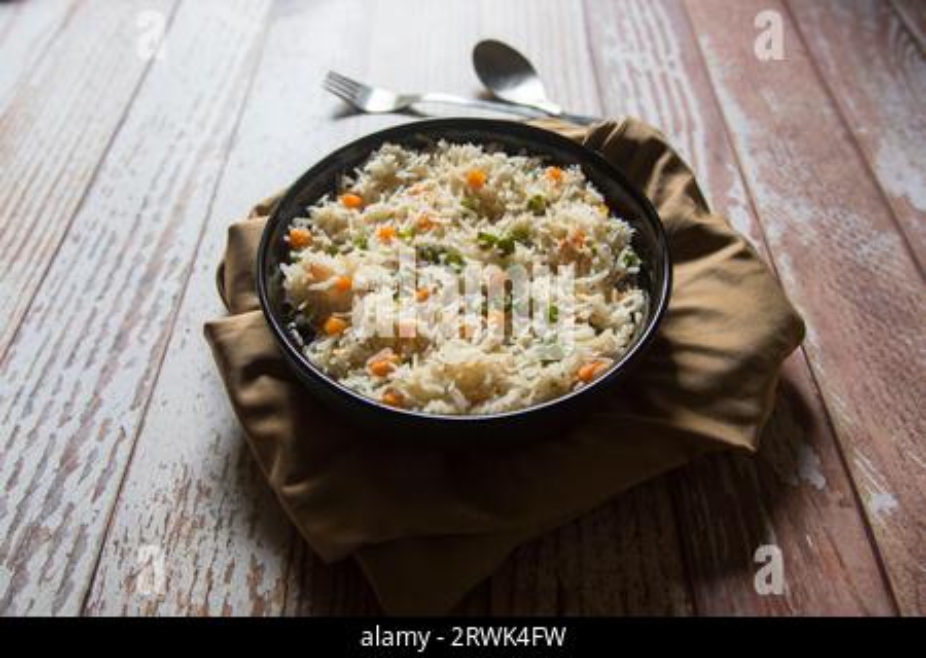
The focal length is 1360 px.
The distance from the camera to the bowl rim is 65.9cm.
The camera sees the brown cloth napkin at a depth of 56.1cm.
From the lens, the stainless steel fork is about 78.2cm away.
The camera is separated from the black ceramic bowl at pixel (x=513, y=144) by 66.0cm.
